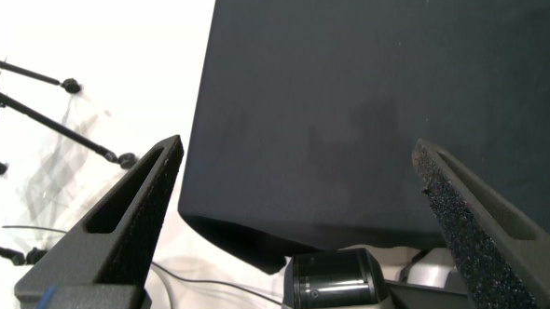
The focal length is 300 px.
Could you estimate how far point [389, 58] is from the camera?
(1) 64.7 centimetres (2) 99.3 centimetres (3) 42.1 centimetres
(3) 42.1 centimetres
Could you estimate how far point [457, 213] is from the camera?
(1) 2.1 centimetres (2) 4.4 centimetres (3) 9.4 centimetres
(3) 9.4 centimetres
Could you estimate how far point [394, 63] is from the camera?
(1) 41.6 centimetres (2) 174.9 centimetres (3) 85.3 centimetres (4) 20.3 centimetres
(1) 41.6 centimetres
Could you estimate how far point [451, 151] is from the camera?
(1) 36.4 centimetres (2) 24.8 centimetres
(1) 36.4 centimetres
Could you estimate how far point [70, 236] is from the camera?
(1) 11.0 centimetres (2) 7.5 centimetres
(2) 7.5 centimetres
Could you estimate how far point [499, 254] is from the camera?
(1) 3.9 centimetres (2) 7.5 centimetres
(2) 7.5 centimetres
